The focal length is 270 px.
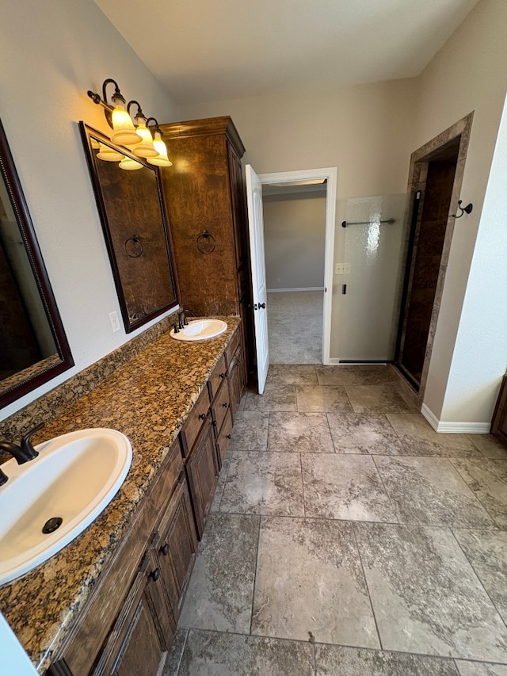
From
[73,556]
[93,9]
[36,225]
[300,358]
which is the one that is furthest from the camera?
[300,358]

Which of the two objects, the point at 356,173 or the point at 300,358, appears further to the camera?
the point at 300,358

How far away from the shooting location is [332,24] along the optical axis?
1672 millimetres

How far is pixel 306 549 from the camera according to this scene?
4.51ft

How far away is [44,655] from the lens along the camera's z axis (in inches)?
18.1

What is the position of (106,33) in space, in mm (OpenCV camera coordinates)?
(-830, -1718, 1516)

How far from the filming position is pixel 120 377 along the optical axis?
1.42 m

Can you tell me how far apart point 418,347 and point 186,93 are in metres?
3.36

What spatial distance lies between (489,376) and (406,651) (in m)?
1.69

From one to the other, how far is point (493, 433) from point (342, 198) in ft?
7.90

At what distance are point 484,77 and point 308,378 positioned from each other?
8.31 ft

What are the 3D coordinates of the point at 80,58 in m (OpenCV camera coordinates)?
(-0.86, -1.39, 1.33)

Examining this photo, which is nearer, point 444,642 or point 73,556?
point 73,556

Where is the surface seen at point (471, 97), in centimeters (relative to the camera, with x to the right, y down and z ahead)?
(136, -149, 167)

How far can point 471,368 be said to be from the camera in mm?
1909

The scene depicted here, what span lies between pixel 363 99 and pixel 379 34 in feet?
2.18

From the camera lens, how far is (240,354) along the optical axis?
2.45m

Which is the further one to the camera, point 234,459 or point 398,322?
point 398,322

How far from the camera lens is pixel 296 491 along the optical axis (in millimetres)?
1688

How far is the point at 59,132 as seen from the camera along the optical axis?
1209 mm

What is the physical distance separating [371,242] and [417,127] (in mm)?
1001

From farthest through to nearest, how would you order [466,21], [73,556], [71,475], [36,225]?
1. [466,21]
2. [36,225]
3. [71,475]
4. [73,556]

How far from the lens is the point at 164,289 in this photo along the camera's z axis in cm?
211
